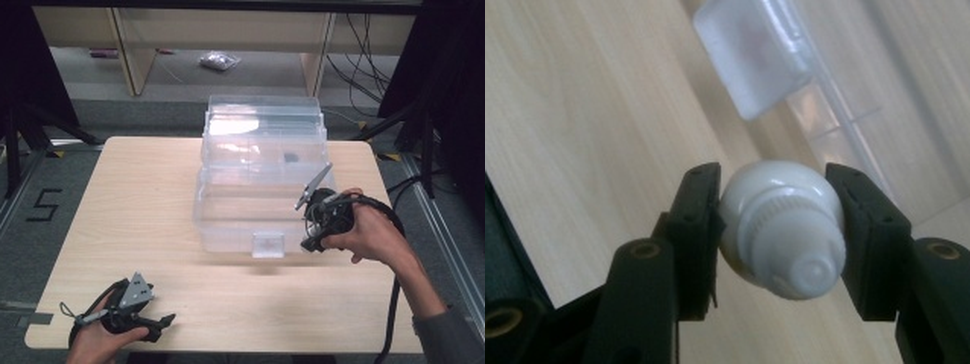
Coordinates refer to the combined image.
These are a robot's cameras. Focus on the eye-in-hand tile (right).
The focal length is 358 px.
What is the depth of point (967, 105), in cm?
26.6
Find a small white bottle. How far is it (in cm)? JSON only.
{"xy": [783, 225], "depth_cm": 7.2}
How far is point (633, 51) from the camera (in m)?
0.253
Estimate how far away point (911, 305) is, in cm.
6.9
